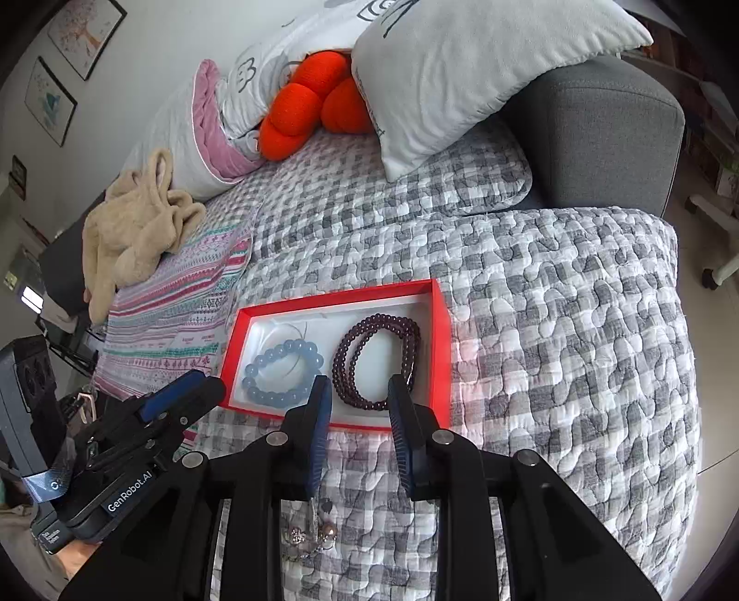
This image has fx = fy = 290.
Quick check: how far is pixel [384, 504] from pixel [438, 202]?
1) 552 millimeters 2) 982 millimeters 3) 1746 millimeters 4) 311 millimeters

4) 311 millimeters

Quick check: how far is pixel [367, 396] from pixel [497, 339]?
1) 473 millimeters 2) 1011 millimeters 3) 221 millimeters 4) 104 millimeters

4) 104 millimeters

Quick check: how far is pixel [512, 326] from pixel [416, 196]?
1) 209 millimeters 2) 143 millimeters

1) 209 millimeters

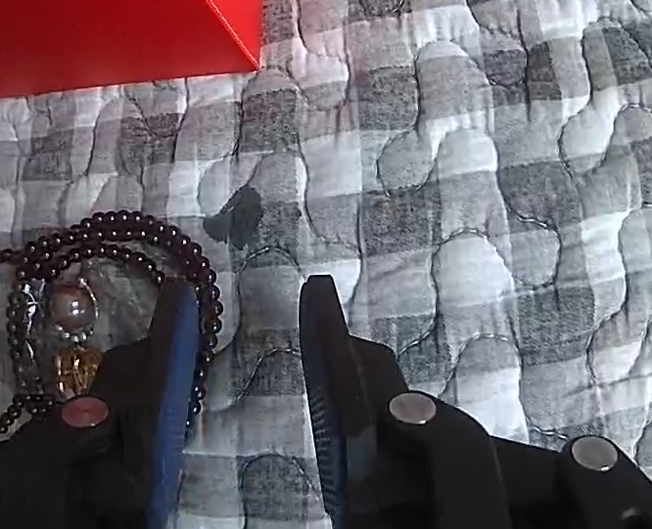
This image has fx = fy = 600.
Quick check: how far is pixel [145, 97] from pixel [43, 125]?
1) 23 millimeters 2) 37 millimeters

2) 37 millimeters

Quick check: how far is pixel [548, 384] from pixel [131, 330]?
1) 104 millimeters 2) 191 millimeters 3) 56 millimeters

1) 104 millimeters

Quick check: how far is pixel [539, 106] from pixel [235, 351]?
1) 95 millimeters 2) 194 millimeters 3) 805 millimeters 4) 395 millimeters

1) 95 millimeters

